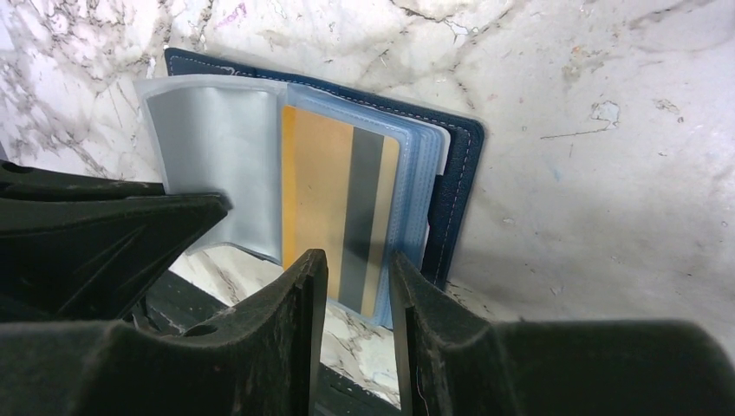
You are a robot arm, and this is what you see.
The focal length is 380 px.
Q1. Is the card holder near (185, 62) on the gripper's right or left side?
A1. Left

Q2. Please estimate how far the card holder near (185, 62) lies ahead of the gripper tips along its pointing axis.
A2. 0.106 m

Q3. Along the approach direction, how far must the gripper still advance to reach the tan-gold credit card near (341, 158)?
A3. 0.025 m

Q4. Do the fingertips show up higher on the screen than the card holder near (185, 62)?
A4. No

